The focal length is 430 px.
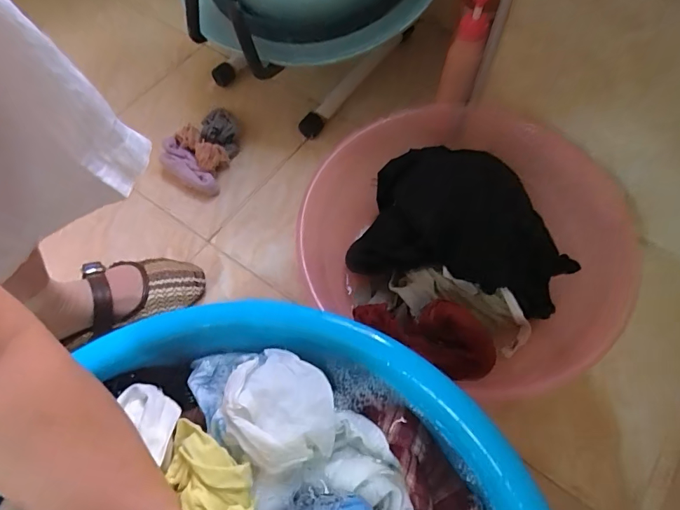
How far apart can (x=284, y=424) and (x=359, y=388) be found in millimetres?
79

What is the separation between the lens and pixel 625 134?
0.498 metres

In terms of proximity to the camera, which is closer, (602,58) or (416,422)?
(416,422)

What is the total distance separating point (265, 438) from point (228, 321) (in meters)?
0.110

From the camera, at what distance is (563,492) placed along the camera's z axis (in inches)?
18.24

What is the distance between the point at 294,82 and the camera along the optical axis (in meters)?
0.715

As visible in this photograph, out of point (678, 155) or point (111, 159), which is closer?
point (111, 159)

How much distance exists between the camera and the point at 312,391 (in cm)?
33.6

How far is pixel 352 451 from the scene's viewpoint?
0.358 metres

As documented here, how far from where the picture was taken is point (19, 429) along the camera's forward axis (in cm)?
24.2

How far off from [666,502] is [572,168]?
0.380 m

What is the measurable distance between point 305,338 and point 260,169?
34.7 cm

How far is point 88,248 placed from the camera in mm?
636

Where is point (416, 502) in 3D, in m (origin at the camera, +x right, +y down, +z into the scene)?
(0.058, 0.189, 0.329)

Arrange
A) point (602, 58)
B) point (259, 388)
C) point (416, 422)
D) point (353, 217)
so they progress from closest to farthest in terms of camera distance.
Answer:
point (259, 388) < point (416, 422) < point (602, 58) < point (353, 217)

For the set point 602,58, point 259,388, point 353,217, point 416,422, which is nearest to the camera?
point 259,388

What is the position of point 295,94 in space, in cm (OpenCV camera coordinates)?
(-7.5, -27.1, 72.8)

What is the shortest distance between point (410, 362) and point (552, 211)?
1.105ft

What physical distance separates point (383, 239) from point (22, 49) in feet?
1.404

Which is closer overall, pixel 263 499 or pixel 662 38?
pixel 263 499

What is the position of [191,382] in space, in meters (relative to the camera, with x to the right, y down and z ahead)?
(-0.129, 0.111, 0.375)

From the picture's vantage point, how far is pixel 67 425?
254 mm

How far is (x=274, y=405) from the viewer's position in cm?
32.6
